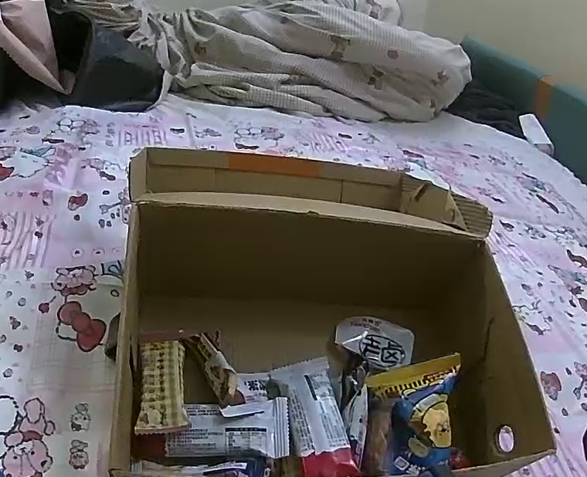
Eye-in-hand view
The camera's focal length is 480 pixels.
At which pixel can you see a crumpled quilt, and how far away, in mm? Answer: (306, 52), 1056 mm
